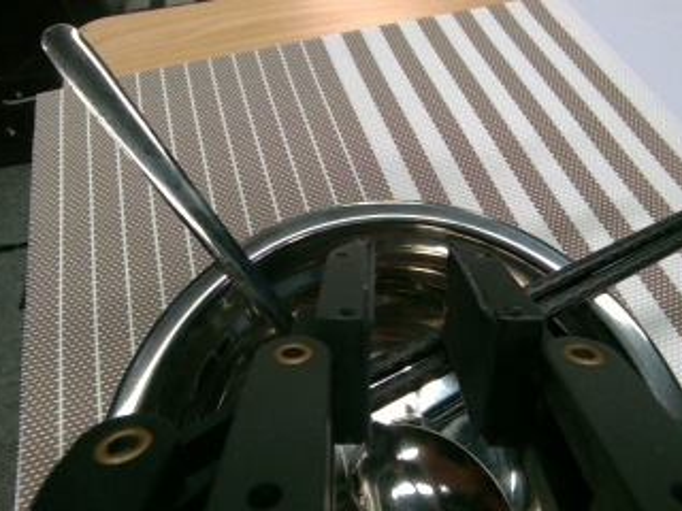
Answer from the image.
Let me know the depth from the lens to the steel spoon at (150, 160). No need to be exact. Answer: 0.12 metres
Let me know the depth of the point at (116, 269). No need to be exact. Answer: 0.19 metres
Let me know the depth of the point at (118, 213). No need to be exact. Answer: 0.21 metres
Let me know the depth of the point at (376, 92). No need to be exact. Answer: 0.24 metres
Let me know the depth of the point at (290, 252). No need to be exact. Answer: 0.13 metres
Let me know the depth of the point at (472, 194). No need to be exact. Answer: 0.20 metres
